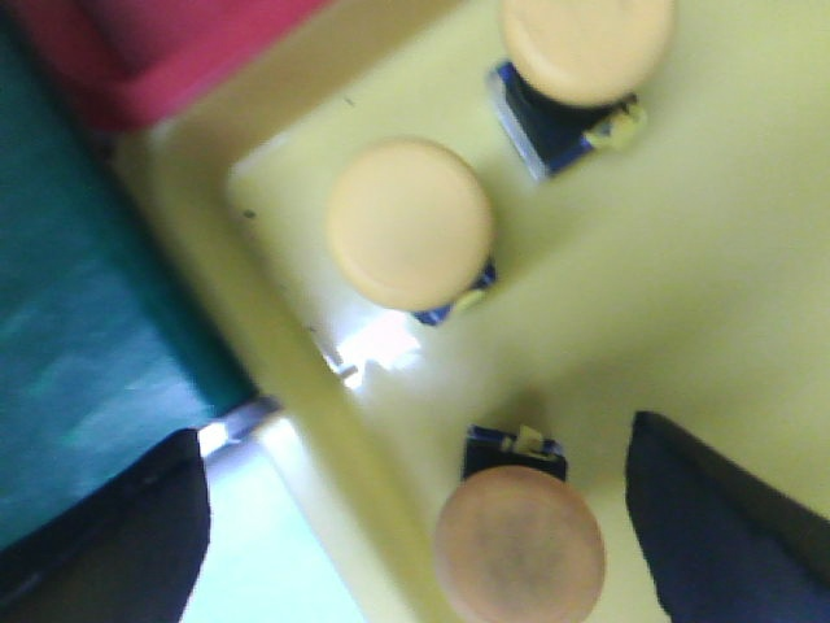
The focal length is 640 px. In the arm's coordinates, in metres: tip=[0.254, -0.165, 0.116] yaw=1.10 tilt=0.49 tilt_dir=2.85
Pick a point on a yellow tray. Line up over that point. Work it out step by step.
Yellow tray: pixel (664, 269)
Going straight down, the gripper lands at: (453, 426)
Offset right in the image ≈ 0.072 m
Offset up in the image ≈ 0.051 m
Image right, in the arm's axes = (cos(yaw), sin(yaw)) = (cos(1.10), sin(1.10)) = (0.454, 0.891)
Image up, in the arm's axes = (-sin(yaw), cos(yaw)) = (-0.891, 0.454)
Move = offset right × image right + offset up × image up = 0.072 × (0.454, 0.891) + 0.051 × (-0.891, 0.454) = (-0.013, 0.087) m
New position = tip + move = (0.254, -0.165) + (-0.013, 0.087) = (0.241, -0.078) m
Length of the move = √((-0.013)² + 0.087²) = 0.088 m
Lined up before moving (within 0.02 m)? 0.088 ≥ 0.02, so no
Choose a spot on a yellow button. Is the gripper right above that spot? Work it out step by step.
Yellow button: pixel (410, 227)
Going straight down, the gripper lands at: (453, 426)
Offset right in the image ≈ -0.004 m
Offset up in the image ≈ 0.050 m
Image right, in the arm's axes = (cos(yaw), sin(yaw)) = (cos(1.10), sin(1.10)) = (0.454, 0.891)
Image up, in the arm's axes = (-sin(yaw), cos(yaw)) = (-0.891, 0.454)
Move = offset right × image right + offset up × image up = -0.004 × (0.454, 0.891) + 0.050 × (-0.891, 0.454) = (-0.046, 0.019) m
New position = tip + move = (0.254, -0.165) + (-0.046, 0.019) = (0.208, -0.146) m
Length of the move = √((-0.046)² + 0.019²) = 0.050 m
Lined up (within 0.02 m)? 0.050 ≥ 0.02, so no
